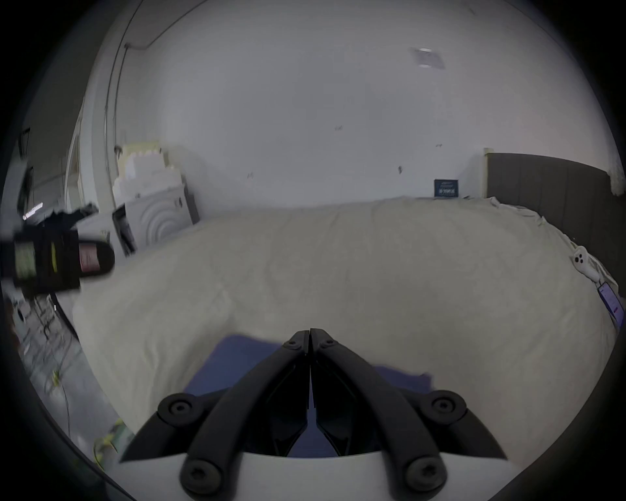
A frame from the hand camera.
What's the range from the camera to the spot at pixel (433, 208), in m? 0.687 m
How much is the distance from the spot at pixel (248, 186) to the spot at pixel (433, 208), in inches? 45.4 in
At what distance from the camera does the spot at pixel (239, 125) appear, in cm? 103.1 cm
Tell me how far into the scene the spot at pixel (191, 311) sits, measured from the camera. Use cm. 29.3 cm
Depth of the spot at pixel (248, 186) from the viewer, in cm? 122.0 cm
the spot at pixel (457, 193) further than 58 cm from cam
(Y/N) Y
